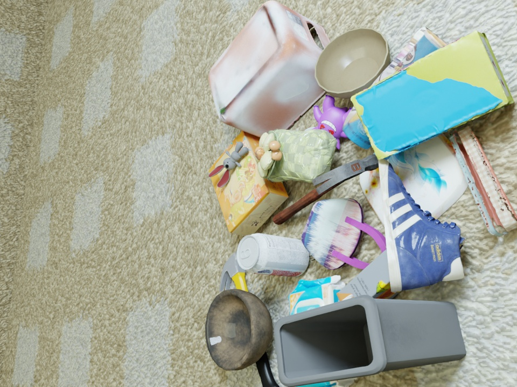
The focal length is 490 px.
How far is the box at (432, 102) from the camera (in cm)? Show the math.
Edge pixels: (363, 124), (498, 64)
Physical size ≈ 23.2 cm
Size in the image = √((498 − 363)² + (124 − 64)²) = 148 px
Depth = focal length × physical size ÷ size in the image = 490 × 23.2 ÷ 148 = 76.8 cm
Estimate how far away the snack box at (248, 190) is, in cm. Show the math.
Edge pixels: (226, 149), (266, 221)
Physical size ≈ 18.8 cm
Size in the image = √((266 − 226)² + (221 − 149)²) = 82 px
Depth = focal length × physical size ÷ size in the image = 490 × 18.8 ÷ 82 = 112.3 cm
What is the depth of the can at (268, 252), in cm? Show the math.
Edge pixels: (236, 250), (309, 261)
Physical size ≈ 14.7 cm
Size in the image = √((309 − 236)² + (261 − 250)²) = 74 px
Depth = focal length × physical size ÷ size in the image = 490 × 14.7 ÷ 74 = 97.3 cm
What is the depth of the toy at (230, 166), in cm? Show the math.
Edge pixels: (247, 148), (217, 186)
Physical size ≈ 10.9 cm
Size in the image = √((247 − 217)² + (186 − 148)²) = 48 px
Depth = focal length × physical size ÷ size in the image = 490 × 10.9 ÷ 48 = 111.3 cm
